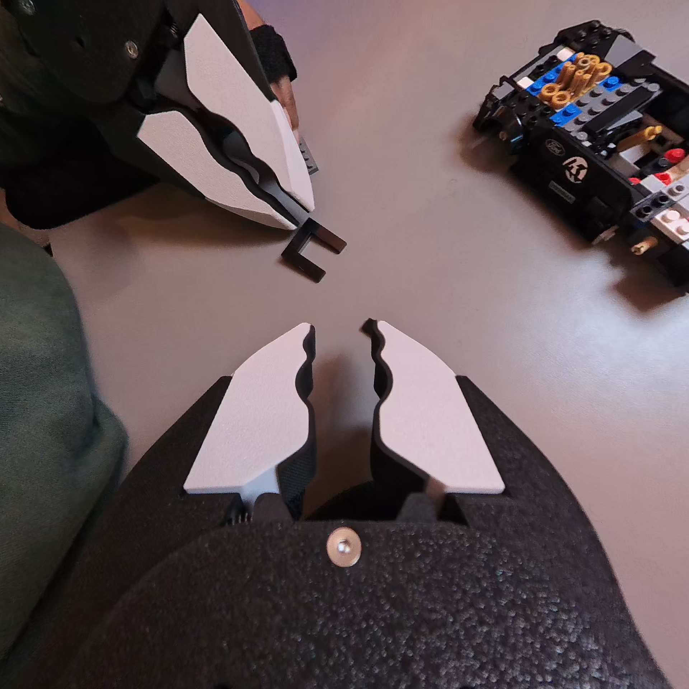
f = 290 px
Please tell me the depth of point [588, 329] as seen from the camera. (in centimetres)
Estimated at 14.8 cm.
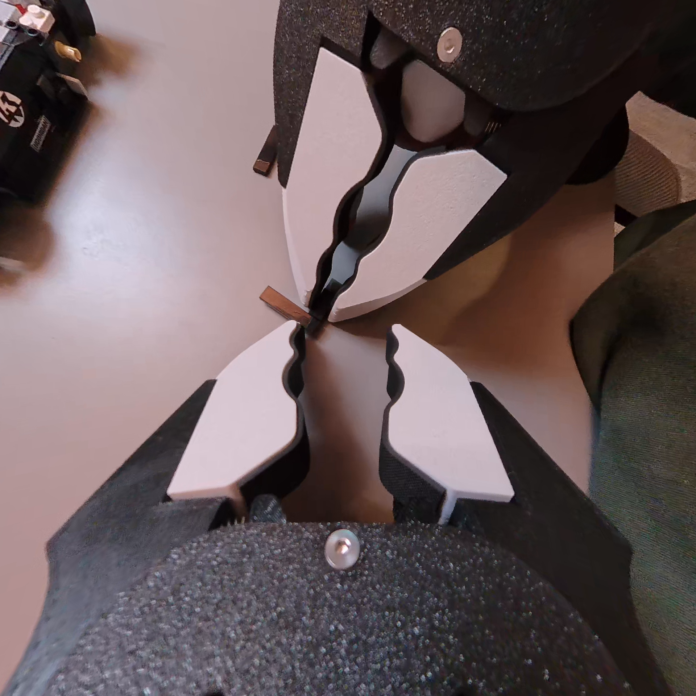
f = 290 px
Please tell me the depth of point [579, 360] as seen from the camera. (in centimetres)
Estimated at 17.5 cm.
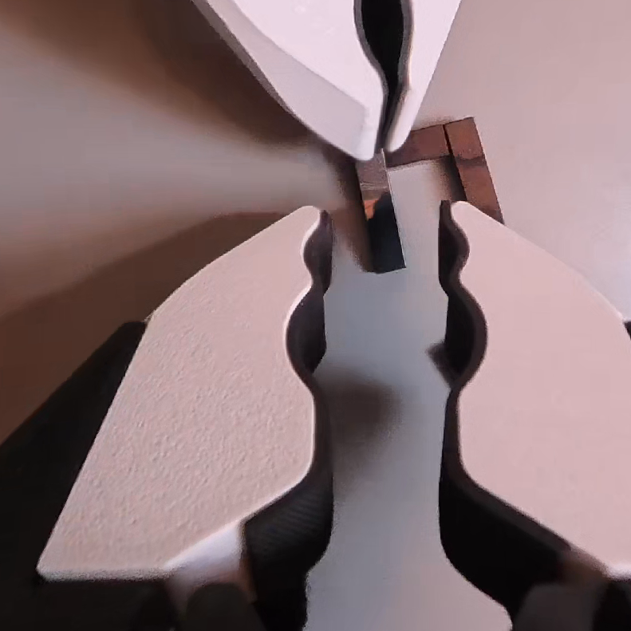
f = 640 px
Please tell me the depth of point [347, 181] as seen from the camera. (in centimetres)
Estimated at 15.9 cm.
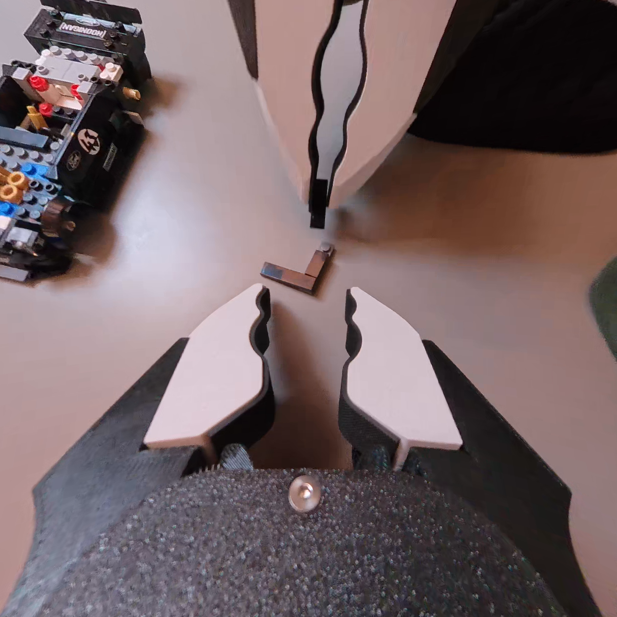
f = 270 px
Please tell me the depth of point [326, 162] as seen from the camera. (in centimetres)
Estimated at 17.4 cm.
